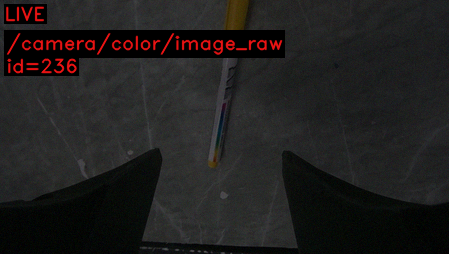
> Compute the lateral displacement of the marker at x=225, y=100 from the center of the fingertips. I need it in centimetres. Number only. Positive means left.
-0.3
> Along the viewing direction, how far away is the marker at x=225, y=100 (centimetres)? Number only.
17.5
